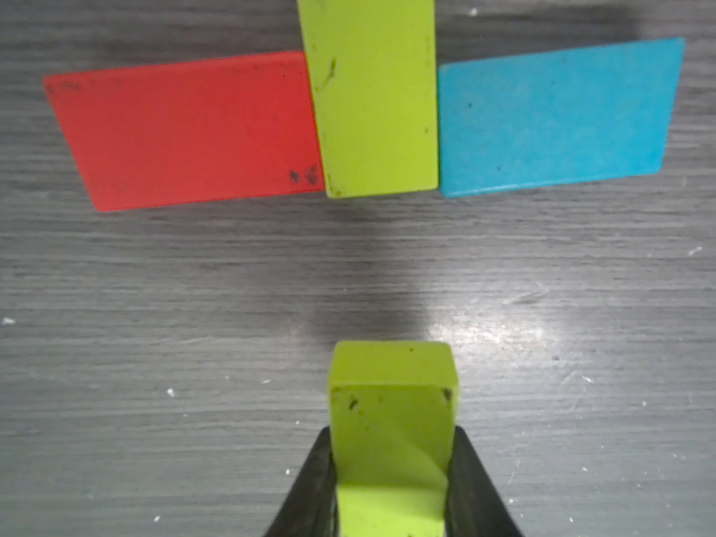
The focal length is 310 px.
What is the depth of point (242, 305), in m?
0.107
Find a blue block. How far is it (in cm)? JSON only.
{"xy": [563, 115], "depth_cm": 7.9}
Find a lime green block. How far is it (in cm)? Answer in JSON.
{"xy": [410, 424], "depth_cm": 7.4}
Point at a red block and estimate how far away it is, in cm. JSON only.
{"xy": [186, 131], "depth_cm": 7.7}
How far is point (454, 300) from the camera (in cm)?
10.9
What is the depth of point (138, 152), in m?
0.078
